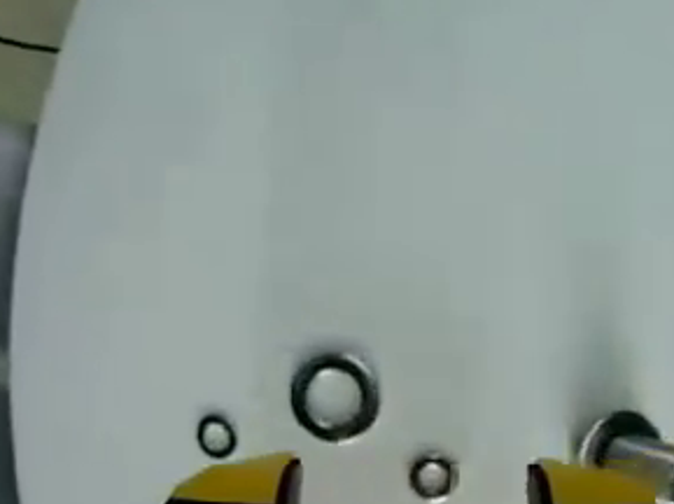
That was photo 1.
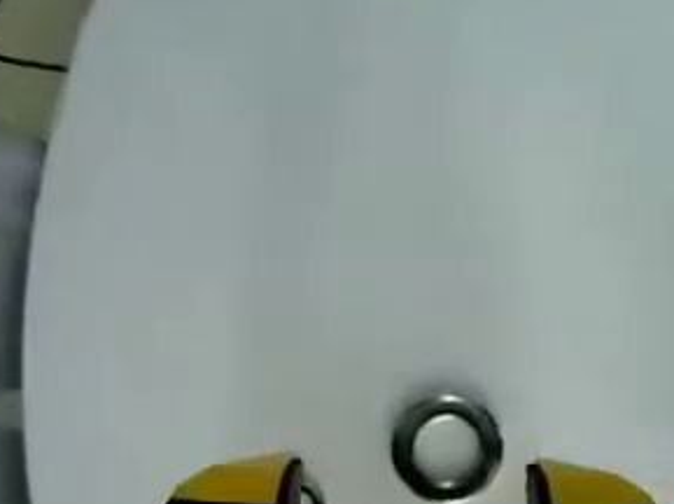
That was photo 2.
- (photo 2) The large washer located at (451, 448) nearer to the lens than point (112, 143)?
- Yes.
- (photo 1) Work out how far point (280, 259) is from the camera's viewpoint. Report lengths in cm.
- Approximately 20.4 cm.
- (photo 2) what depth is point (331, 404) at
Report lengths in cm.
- Approximately 15.5 cm.
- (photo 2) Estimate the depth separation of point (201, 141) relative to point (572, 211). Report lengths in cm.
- Approximately 3.6 cm.
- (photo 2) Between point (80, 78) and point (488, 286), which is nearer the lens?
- Point (488, 286).
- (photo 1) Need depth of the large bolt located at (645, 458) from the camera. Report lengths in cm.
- Approximately 12.4 cm.
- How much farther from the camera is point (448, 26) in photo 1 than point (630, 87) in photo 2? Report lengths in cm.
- 5.2 cm.
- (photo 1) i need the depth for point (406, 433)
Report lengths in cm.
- Approximately 18.0 cm.
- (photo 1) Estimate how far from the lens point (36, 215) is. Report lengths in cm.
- Approximately 23.3 cm.
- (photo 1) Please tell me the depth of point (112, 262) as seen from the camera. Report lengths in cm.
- Approximately 21.7 cm.
